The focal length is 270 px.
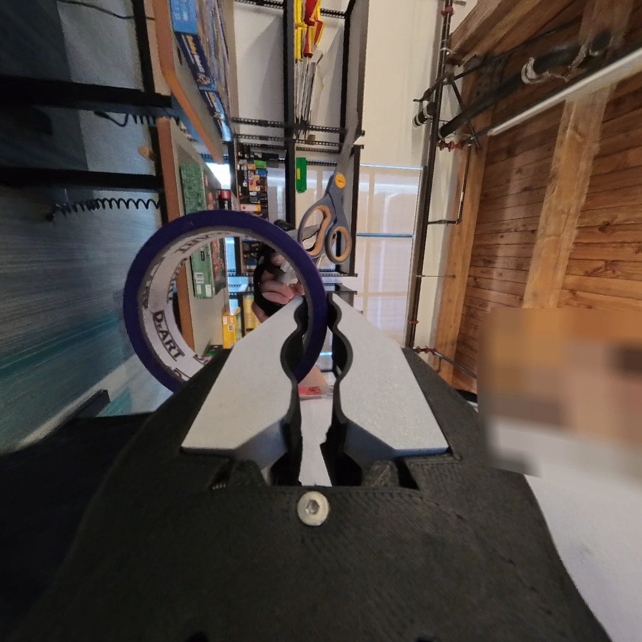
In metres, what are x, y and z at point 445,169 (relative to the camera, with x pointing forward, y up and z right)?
(3.264, 1.842, 1.513)

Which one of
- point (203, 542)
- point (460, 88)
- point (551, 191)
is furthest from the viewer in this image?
point (460, 88)

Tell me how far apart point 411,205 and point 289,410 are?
372.7 centimetres

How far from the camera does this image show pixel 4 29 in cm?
98.6

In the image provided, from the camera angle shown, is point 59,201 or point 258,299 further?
point 59,201

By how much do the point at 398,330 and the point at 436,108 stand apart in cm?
251.6

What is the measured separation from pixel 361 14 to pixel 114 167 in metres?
2.311

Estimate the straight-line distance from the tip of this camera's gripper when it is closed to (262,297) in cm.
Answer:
27.1

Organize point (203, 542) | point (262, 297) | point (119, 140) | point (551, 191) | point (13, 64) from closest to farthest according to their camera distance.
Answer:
point (203, 542) < point (262, 297) < point (13, 64) < point (119, 140) < point (551, 191)

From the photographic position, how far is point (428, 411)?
0.239ft

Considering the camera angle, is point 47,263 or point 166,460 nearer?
point 166,460

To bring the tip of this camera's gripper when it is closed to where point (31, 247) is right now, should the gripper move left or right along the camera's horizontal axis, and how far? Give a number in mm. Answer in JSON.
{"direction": "left", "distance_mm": 1144}

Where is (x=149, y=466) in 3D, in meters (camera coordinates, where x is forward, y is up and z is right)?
(0.061, -0.033, -0.039)

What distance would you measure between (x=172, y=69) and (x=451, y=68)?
3.724 meters

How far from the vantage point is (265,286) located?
405 mm

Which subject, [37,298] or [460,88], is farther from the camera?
[460,88]

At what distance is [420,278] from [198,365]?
3507 millimetres

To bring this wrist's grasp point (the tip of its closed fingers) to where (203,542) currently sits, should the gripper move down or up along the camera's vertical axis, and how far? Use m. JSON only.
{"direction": "down", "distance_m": 0.052}

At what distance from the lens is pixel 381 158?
3122 millimetres

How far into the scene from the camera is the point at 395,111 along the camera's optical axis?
3.022m

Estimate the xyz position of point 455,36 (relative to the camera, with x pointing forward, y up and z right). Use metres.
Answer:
(2.805, 2.958, 1.405)

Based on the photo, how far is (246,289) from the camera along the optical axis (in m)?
2.715

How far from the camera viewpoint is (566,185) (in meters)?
2.156

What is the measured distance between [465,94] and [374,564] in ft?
13.965

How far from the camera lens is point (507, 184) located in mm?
2916

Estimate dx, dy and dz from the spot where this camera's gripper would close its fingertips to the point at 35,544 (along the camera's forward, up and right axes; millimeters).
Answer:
(25, -162, -187)

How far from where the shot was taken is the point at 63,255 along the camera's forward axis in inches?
48.16
